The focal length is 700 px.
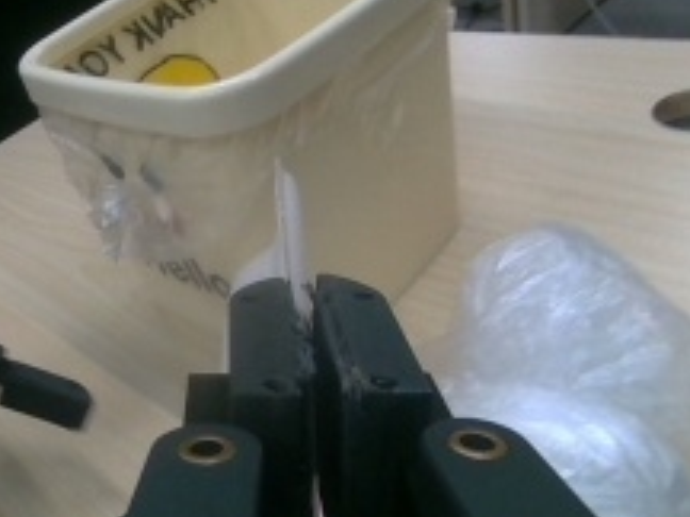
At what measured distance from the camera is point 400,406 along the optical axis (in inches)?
3.03

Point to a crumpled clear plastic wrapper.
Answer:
(582, 323)

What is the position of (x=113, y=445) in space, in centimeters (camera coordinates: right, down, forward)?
(-11.0, 8.9, 31.5)

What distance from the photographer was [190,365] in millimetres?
347

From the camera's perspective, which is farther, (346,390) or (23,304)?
(23,304)

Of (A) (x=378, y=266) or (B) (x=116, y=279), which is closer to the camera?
(A) (x=378, y=266)

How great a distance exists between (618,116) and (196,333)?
0.922ft

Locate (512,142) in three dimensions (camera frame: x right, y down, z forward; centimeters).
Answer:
(9.9, -7.1, 44.6)

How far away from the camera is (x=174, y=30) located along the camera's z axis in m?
0.380

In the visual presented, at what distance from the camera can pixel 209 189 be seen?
0.863 feet

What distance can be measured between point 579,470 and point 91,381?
25.4 cm

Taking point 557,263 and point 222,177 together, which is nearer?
point 557,263

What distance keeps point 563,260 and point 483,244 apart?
147mm

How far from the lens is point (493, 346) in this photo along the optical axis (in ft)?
0.720

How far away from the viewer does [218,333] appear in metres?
0.357

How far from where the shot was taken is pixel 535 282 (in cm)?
22.6

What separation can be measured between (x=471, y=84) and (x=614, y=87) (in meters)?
0.094

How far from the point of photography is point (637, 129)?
1.412ft
